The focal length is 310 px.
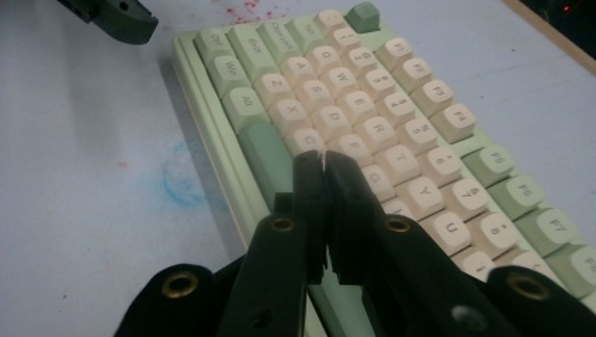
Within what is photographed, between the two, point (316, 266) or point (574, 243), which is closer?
point (316, 266)

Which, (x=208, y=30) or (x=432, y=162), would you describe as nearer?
(x=432, y=162)

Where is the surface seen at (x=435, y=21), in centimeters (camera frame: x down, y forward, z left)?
(-14.3, 29.6, -13.4)

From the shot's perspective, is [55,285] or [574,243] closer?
[55,285]

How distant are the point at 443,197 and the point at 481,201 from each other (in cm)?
1.6

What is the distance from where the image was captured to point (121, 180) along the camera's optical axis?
0.141m

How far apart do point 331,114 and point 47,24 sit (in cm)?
17.9

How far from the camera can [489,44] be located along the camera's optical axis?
0.297 meters

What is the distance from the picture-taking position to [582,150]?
23.5 cm

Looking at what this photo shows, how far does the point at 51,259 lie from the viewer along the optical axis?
0.386 feet

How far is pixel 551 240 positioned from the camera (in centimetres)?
13.1

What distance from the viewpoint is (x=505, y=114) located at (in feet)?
0.783

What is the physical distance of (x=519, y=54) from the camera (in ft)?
0.982

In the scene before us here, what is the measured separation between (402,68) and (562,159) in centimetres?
15.2

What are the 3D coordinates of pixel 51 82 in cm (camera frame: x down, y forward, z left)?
(-4.6, 16.1, 13.1)

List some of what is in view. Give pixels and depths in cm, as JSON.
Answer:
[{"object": "spacebar", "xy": [263, 150], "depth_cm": 13.4}]

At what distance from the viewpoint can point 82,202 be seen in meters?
0.132

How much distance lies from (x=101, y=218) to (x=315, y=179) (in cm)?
10.0
